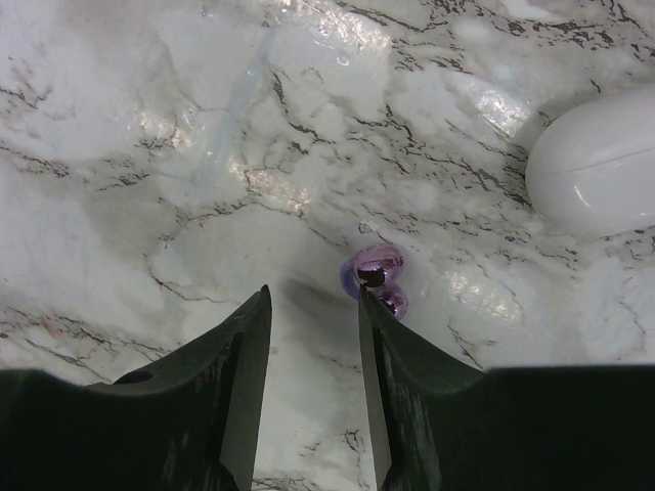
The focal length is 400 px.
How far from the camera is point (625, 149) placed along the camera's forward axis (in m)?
0.104

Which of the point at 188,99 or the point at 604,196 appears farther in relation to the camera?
the point at 188,99

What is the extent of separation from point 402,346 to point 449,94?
0.084 meters

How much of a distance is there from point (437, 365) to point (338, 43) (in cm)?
10.4

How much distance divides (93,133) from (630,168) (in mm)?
180

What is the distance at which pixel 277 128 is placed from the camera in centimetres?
14.2

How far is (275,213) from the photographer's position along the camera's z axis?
0.501 ft

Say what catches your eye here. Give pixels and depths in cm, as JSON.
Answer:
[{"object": "shiny purple earbud", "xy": [376, 279], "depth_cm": 14.6}, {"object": "white oval case", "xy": [600, 172], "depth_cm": 10.7}]

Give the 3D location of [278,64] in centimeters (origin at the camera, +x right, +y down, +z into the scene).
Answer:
(-1.7, -6.1, 13.5)

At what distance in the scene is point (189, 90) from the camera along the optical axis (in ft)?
0.468

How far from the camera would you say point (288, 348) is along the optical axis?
6.80 inches

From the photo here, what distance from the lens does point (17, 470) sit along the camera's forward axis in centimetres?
3.4

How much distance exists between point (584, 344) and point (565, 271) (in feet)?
0.102

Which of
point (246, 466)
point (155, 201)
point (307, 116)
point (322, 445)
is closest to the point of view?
point (246, 466)

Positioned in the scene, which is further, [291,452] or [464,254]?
[291,452]

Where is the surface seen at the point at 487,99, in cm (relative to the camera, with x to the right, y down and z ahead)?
(5.0, -4.7, 12.7)

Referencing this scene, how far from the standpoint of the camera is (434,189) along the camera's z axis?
0.140 metres

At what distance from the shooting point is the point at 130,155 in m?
0.155
